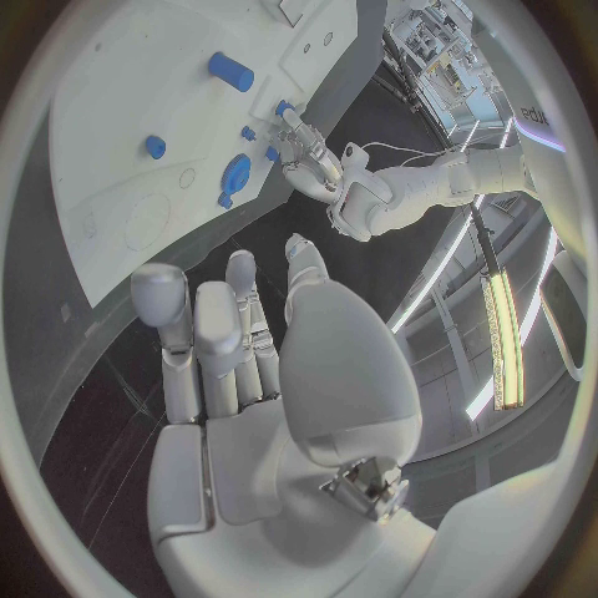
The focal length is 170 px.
Question: Looking at this photo, what's the depth of pixel (394, 287) (mm)? Return JSON.
Answer: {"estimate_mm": 1114}

Question: Looking at this photo, what's the depth of pixel (320, 126) (mm)? Return JSON.
Answer: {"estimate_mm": 409}

Question: Looking at this photo, what's the depth of pixel (432, 373) (mm)? Return JSON.
Answer: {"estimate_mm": 1883}

Question: Looking at this photo, what's the depth of pixel (241, 216) (mm)? Return JSON.
Answer: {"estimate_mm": 401}

Question: Looking at this photo, what's the depth of pixel (370, 247) (mm)? Return JSON.
Answer: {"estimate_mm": 1023}

Question: Looking at this photo, what's the depth of pixel (282, 116) (mm)? Return JSON.
Answer: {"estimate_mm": 190}

